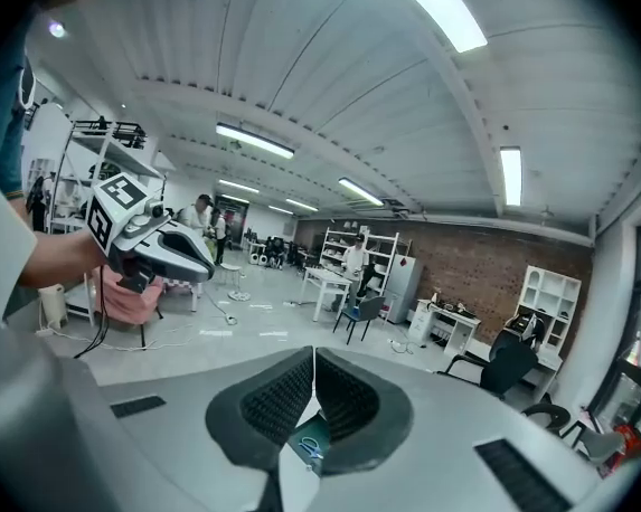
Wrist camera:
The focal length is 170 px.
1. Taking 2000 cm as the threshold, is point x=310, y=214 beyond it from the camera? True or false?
False
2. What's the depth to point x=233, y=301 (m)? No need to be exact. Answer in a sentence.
From the viewpoint of this photo, point x=233, y=301 is 3.10 m away.
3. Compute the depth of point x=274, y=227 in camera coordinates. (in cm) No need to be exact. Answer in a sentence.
The camera is separated from point x=274, y=227 by 704 cm.
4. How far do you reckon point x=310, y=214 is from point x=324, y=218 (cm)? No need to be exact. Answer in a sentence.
The segment joining point x=310, y=214 and point x=324, y=218 has a length of 67 cm.
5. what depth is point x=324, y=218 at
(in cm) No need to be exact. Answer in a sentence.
The camera sees point x=324, y=218 at a depth of 747 cm.
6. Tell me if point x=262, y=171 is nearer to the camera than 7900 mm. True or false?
True
